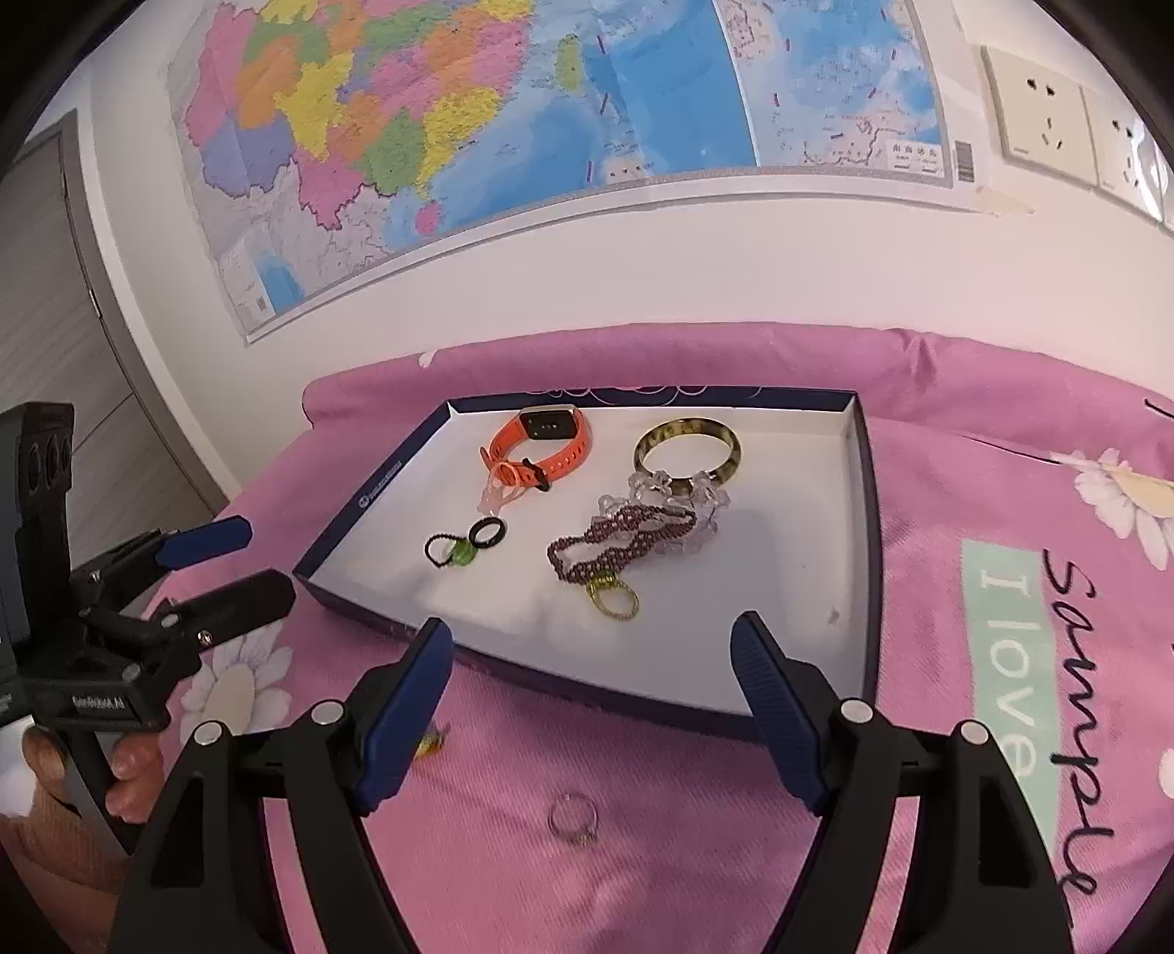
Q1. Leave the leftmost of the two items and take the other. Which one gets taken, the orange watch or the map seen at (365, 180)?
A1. the orange watch

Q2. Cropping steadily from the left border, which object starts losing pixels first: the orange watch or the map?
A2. the map

